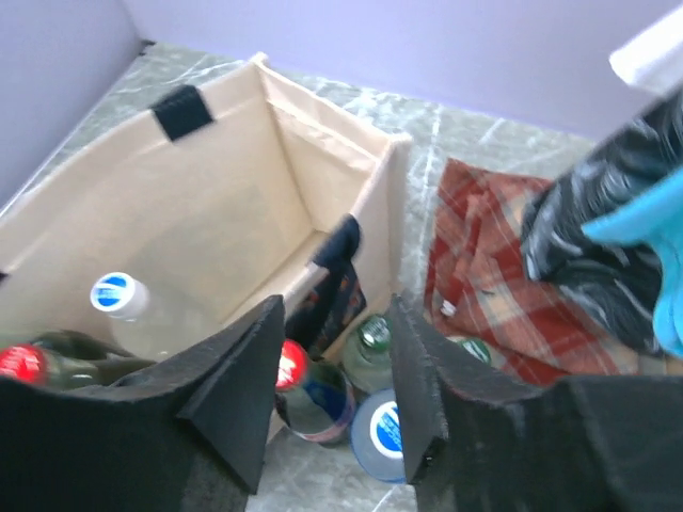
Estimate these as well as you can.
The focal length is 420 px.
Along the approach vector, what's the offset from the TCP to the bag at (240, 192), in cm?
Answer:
21.1
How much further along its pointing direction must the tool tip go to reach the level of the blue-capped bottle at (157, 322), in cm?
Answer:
8.2
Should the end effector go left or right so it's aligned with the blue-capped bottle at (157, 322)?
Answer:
left
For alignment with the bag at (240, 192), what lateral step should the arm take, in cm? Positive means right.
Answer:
-9.7
